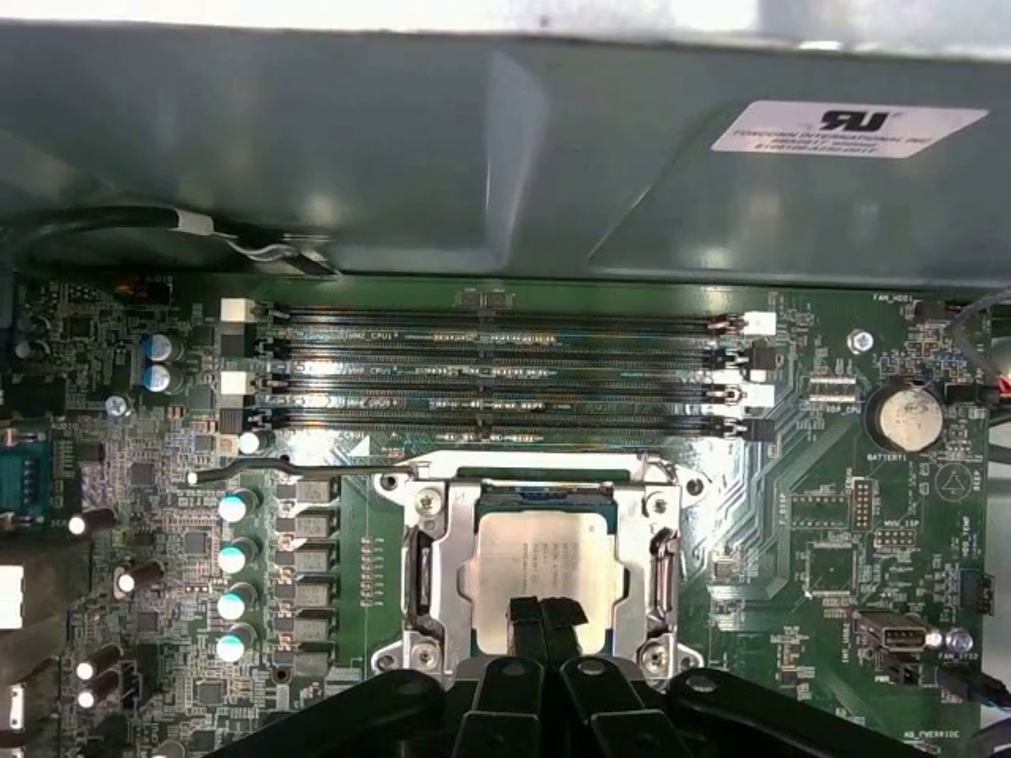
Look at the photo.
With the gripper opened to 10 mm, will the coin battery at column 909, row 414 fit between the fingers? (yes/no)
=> no
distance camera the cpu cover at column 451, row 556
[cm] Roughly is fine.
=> 19 cm
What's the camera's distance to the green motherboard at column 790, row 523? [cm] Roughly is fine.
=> 20 cm
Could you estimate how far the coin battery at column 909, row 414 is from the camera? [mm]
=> 191 mm
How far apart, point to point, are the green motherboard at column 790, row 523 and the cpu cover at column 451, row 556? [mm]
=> 107 mm
